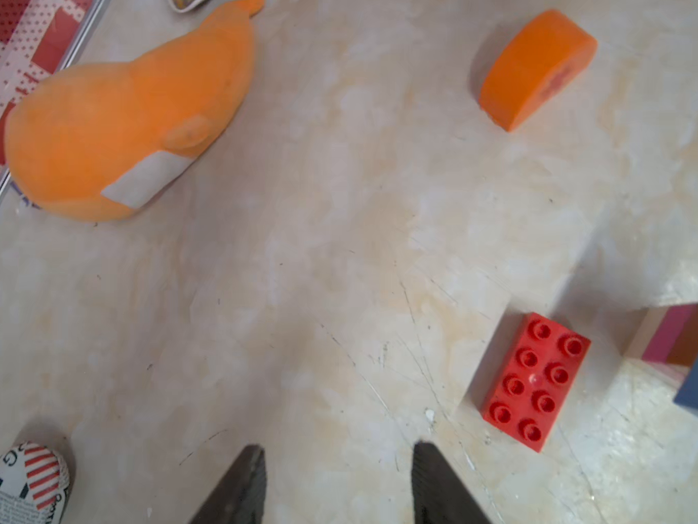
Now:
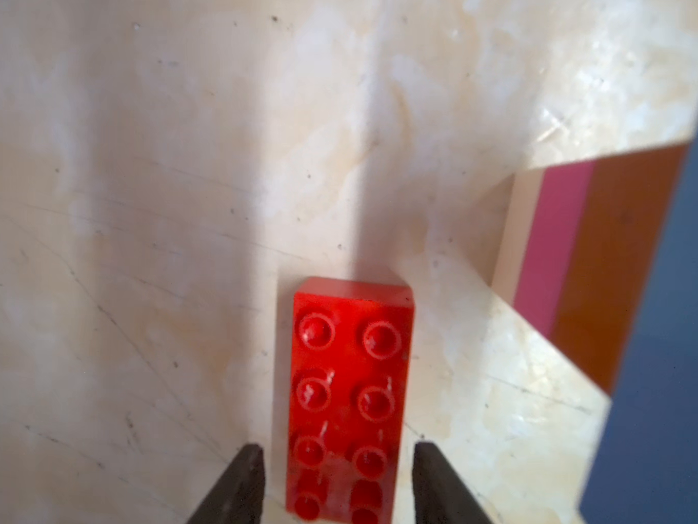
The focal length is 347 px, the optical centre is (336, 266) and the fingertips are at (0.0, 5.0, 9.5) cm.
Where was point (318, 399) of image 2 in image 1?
[531, 363]
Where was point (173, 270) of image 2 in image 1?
[450, 281]
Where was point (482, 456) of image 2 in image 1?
[591, 449]
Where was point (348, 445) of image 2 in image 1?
[536, 392]
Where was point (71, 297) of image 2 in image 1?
[387, 272]
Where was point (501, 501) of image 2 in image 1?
[595, 482]
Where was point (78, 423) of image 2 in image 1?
[354, 335]
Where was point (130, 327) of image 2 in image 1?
[412, 299]
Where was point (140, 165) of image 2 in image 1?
[457, 230]
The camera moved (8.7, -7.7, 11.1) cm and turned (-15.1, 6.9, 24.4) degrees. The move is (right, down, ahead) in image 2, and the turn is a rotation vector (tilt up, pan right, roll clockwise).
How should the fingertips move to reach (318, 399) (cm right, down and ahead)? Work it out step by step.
Same point in image 1: (531, 363)
Lens distortion: small
Corrected for the turn = (531, 363) rotated by (15.1, -6.9, -24.4) degrees = (481, 195)
Parallax in y = 195 - 399 = -204 px
Pixels from centre = 195 - 266 = -71 px
Depth = (focal length * move down - pixels from centre * move ahead) / parallax = (347 * (-7.7) - (-71) * 11.1) / (-204) = (-2671.9 - (-788.1)) / (-204) = -1883.8 / (-204) = 9.2 cm
Right of the camera ~ -0.5 cm
Down from the camera ~ 3.3 cm
From the fingertips = (right, down, depth) - fingertips = (-0.5, 3.3, 9.2) - (0.0, 5.0, 9.5) = (-0.5, -1.7, -0.3) cm
Is that point where the fingertips would close? maybe
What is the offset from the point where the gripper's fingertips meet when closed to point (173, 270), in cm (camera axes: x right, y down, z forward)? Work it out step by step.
Same point in image 1: (450, 281)
Lens distortion: small
Corrected for the turn = (450, 281) rotated by (15.1, -6.9, -24.4) degrees = (386, 151)
Parallax in x = 386 - 173 = 213 px
Pixels from centre = 386 - 336 = 50 px
Depth = (focal length * move right - pixels from centre * move ahead) / parallax = (347 * 8.7 - 50 * 11.1) / 213 = (3018.9 - 555) / 213 = 2463.9 / 213 = 11.6 cm
Right of the camera = (x - centre x) * depth / focal length = (173 - 336) * 11.6 / 347 = -5.4 cm
Down from the camera = (y - centre y) * depth / focal length = (270 - 266) * 11.6 / 347 = 0.1 cm
From the fingertips = (right, down, depth) - fingertips = (-5.4, 0.1, 11.6) - (0.0, 5.0, 9.5) = (-5.4, -4.9, 2.1) cm
Is that point where the fingertips would close? no
